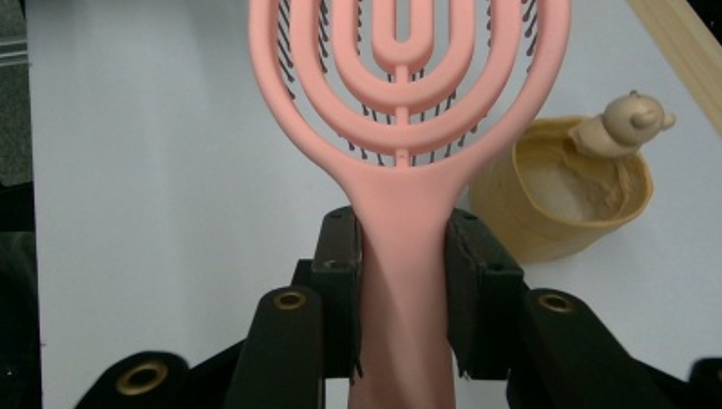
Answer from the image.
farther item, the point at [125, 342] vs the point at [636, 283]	the point at [636, 283]
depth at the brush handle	86 mm
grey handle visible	no
